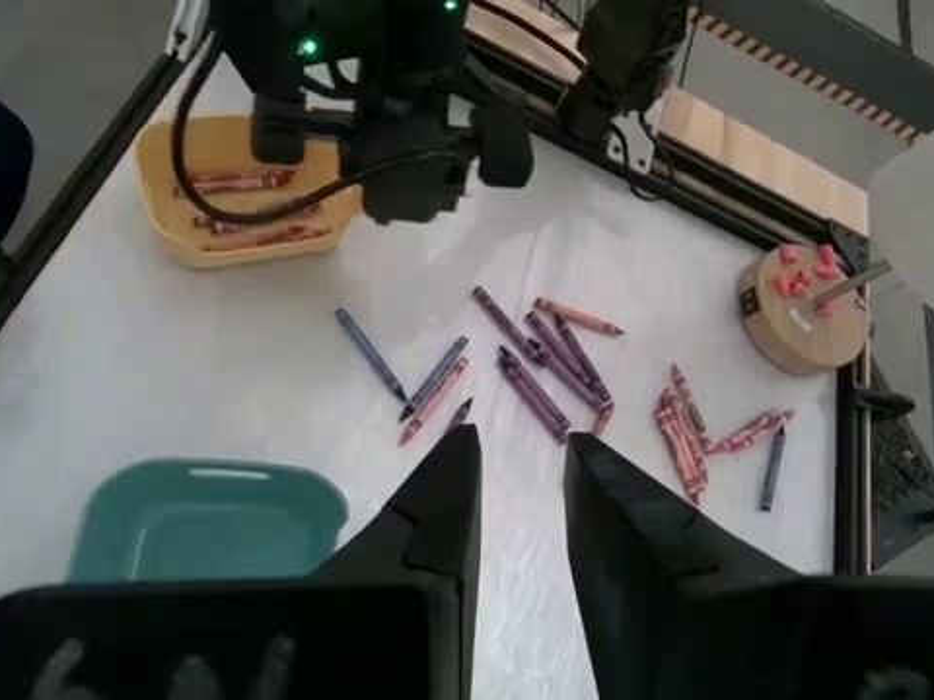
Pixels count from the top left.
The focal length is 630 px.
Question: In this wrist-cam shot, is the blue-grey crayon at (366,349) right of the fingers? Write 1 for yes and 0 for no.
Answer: 0

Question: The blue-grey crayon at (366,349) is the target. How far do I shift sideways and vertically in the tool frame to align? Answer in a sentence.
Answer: The in-plane displacement from the gripper axis to the blue-grey crayon at (366,349) amounts to 87 mm left and 121 mm down.

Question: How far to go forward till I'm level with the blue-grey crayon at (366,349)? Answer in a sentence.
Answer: The forward offset of the blue-grey crayon at (366,349) from the gripper's fingertips along the tool axis is 380 mm.

